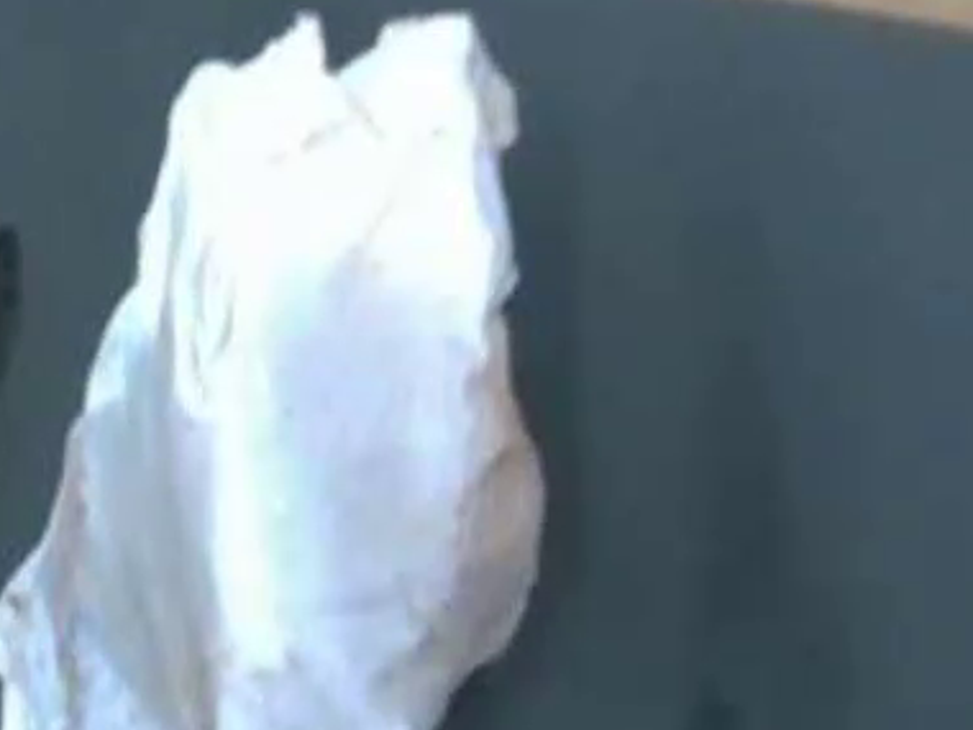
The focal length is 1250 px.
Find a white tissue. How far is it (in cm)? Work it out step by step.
Position in the image: (282, 551)
Edge pixels: (97, 353), (542, 516)
Size in pixels = √((542 − 97)² + (516 − 353)²) = 474 px
Physical size ≈ 5.2 cm
Depth = focal length × physical size ÷ size in pixels = 1250 × 5.2 ÷ 474 = 13.7 cm
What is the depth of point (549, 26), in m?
0.206
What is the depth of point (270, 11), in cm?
20.0
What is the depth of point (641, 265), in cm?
18.8
